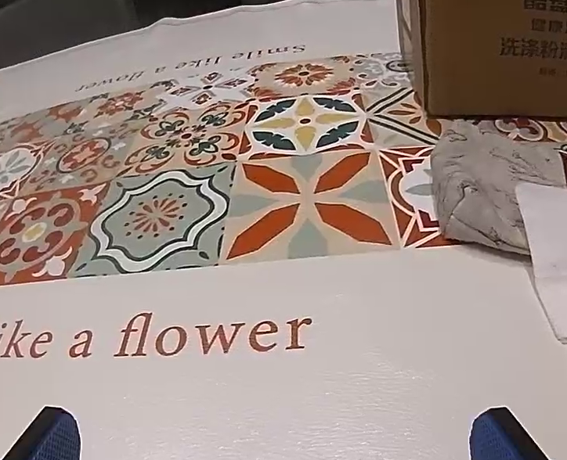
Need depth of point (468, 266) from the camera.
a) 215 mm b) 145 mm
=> a
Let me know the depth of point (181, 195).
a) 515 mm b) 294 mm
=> b
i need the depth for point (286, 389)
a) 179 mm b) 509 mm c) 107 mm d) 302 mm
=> a
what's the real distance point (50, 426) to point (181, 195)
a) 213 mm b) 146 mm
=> a
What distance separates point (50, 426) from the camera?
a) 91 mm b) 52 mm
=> a
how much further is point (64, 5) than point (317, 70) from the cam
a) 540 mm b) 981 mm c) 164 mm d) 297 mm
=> d
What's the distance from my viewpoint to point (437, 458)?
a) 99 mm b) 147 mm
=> b
